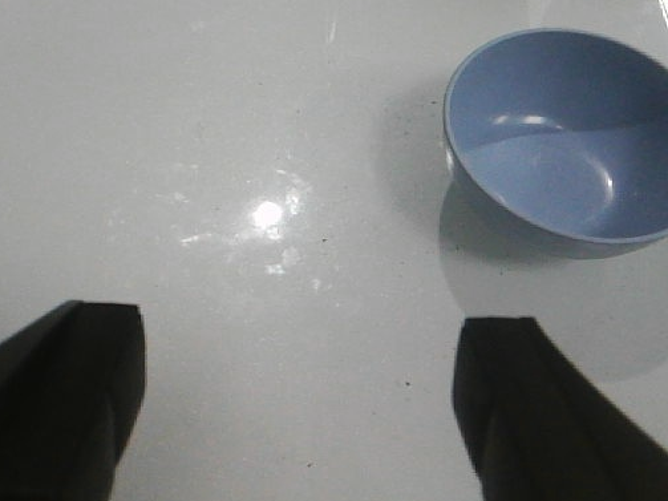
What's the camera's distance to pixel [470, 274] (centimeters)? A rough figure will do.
35cm
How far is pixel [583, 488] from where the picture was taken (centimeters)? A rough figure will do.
8cm
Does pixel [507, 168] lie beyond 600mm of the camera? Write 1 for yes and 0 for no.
0
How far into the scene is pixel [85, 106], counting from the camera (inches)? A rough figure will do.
15in
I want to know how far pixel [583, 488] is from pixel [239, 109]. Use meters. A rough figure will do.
0.35m
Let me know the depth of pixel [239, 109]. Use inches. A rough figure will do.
16in
